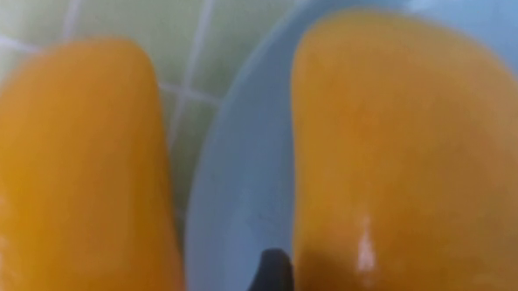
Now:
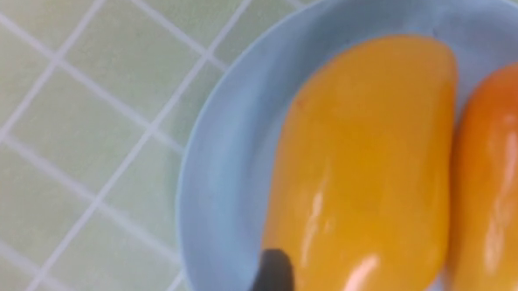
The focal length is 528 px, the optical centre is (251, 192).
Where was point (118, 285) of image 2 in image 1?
out of view
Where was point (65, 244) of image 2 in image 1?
out of view
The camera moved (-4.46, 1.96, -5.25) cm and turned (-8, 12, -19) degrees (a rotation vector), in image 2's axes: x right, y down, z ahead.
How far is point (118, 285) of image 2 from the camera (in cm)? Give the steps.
In image 1: out of view, so can't triangulate
Depth by eye ~ 22.6 cm
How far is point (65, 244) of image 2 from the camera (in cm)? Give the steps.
In image 1: out of view, so can't triangulate
Depth by eye ~ 22.4 cm
